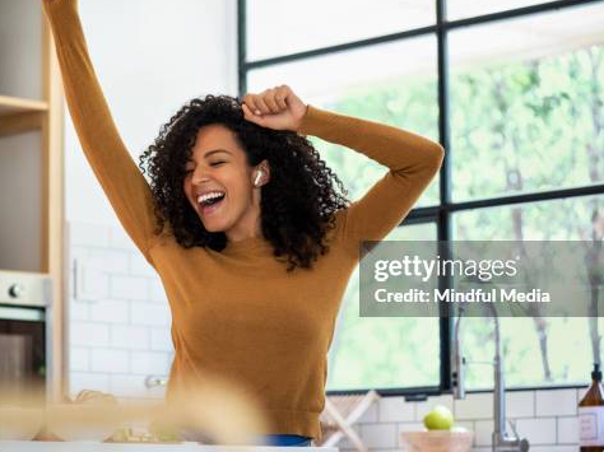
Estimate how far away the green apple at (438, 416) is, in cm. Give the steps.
Opposite edges: (423, 418), (453, 418)
Physical size ≈ 10.0 cm
Size in the image = 453 - 423 = 30 px
Focal length ≈ 1470 px
Depth = focal length · physical size / size in the image = 1470 · 10.0 / 30 = 490.0 cm
